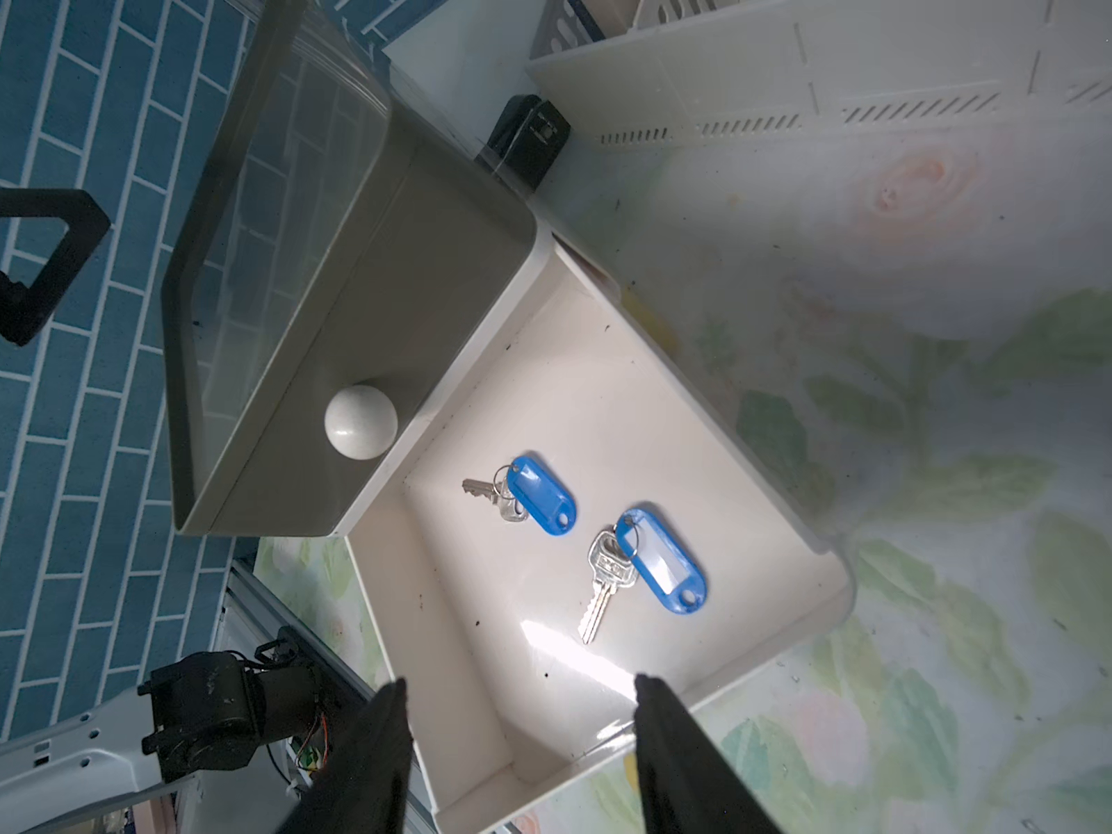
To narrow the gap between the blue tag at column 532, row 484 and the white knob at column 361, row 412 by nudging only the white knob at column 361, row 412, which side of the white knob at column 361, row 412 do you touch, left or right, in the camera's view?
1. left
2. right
1
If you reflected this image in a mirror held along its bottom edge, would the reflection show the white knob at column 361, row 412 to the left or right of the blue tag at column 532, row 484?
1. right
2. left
2
